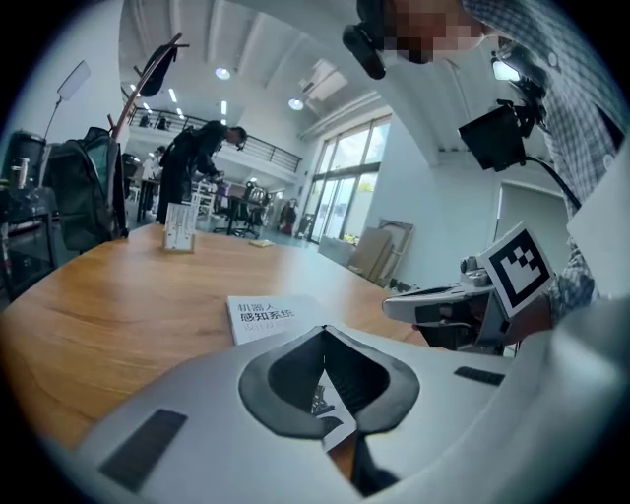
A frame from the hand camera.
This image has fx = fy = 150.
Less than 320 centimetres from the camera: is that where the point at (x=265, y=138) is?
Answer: no
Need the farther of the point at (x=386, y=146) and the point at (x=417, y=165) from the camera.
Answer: the point at (x=386, y=146)
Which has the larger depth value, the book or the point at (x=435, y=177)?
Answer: the point at (x=435, y=177)
